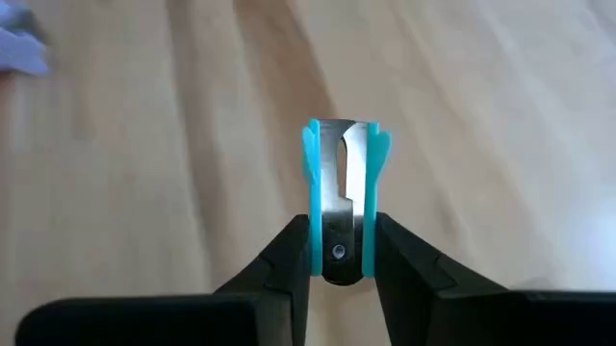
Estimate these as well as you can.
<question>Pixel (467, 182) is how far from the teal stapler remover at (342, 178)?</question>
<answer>0.12m.</answer>
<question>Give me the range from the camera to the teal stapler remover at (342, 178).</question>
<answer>0.10m.</answer>
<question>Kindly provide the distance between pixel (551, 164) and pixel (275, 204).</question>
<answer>0.18m.</answer>
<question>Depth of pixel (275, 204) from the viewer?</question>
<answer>0.17m.</answer>
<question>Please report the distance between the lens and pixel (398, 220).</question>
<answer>0.17m.</answer>
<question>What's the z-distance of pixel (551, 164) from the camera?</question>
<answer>0.20m.</answer>
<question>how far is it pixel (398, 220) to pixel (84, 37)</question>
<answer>0.23m.</answer>
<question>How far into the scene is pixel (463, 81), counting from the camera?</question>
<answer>0.21m.</answer>
